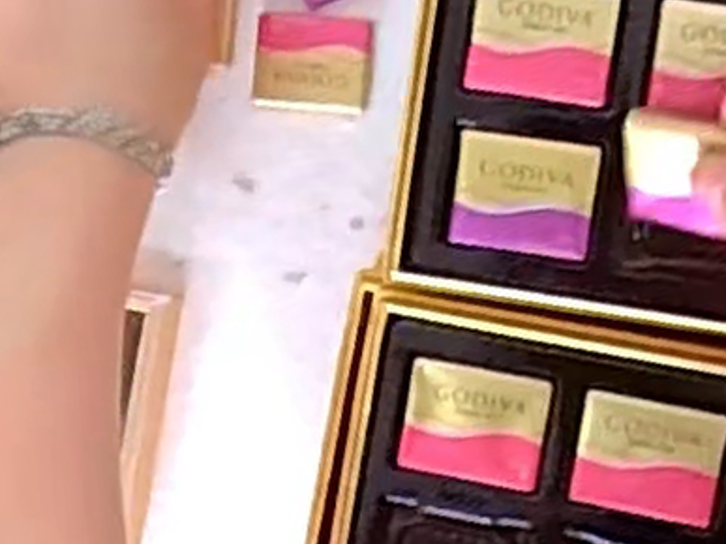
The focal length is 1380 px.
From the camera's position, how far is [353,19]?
47.4 cm

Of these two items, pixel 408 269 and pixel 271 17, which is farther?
pixel 271 17

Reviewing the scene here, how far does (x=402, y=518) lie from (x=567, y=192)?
4.19 inches

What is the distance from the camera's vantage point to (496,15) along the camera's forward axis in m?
0.38

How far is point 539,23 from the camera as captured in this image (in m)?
0.38

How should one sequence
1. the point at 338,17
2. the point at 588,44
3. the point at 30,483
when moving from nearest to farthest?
the point at 30,483 → the point at 588,44 → the point at 338,17

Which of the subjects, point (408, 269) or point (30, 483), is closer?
point (30, 483)

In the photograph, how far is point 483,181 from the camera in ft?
1.26

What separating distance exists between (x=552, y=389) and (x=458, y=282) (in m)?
0.04

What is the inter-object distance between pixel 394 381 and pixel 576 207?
2.77 inches

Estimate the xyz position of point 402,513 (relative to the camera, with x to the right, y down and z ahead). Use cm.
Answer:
(1.2, 7.0, 40.3)

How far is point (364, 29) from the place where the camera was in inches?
18.66

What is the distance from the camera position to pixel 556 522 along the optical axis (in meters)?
0.39

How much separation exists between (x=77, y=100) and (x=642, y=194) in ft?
0.52

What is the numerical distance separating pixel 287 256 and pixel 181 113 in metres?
0.09

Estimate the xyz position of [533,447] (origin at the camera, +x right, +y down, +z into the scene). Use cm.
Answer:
(4.8, 4.9, 38.5)

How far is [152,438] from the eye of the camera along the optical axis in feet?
1.60

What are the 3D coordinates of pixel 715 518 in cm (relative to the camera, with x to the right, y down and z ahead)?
(9.8, 6.8, 38.2)

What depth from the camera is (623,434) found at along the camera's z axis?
0.38m

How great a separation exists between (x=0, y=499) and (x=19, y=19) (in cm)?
14.2

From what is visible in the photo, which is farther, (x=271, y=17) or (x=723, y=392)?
(x=271, y=17)

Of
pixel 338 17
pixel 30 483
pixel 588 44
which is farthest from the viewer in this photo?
pixel 338 17

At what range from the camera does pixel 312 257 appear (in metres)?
0.48
